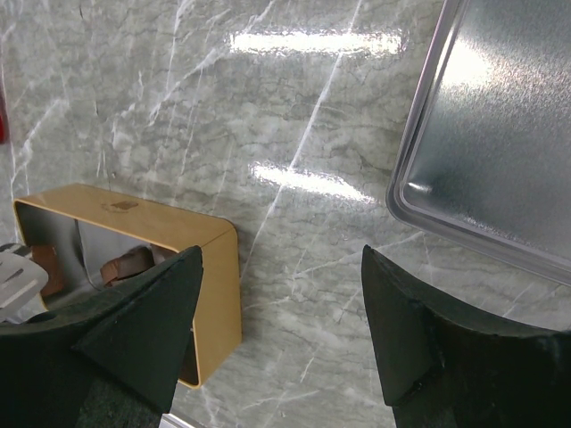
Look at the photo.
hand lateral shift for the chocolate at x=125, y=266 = 12.6 cm left.
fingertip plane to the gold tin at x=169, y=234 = 5.2 cm.
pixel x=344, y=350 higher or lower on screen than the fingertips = Lower.
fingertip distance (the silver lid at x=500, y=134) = 11.3 cm.
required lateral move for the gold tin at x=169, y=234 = Left.
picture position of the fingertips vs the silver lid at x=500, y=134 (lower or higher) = Lower.
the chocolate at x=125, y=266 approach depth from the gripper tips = 6.0 cm.
